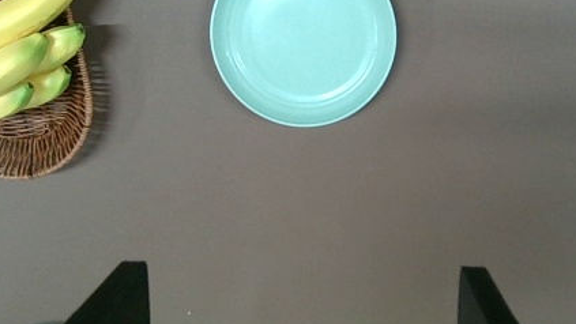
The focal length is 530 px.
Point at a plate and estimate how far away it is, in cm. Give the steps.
Pixel: (301, 26)
Opposite edges: (210, 34), (395, 34)
Span in the image = 395 − 210 = 185 px
Actual span ≈ 19.7 cm
Depth = focal length × actual span ÷ span in the image = 530 × 19.7 ÷ 185 = 56.4 cm
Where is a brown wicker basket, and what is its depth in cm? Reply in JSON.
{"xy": [29, 144], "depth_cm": 61.4}
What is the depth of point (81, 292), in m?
0.677
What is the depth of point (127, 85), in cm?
60.5
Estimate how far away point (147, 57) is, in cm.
59.6
